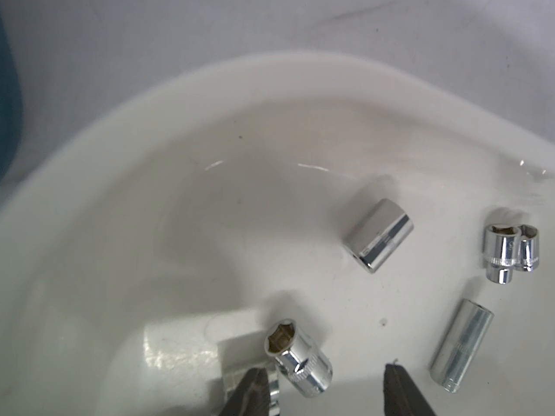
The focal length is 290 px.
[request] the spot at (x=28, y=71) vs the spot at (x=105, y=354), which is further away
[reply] The spot at (x=105, y=354)
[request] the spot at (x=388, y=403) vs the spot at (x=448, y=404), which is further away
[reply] The spot at (x=448, y=404)
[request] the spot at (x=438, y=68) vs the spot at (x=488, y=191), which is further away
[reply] The spot at (x=488, y=191)
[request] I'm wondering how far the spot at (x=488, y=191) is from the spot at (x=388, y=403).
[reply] 4.5 in
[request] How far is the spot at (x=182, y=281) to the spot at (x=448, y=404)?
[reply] 7.2 in
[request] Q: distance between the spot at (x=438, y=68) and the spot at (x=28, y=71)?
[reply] 5.3 in
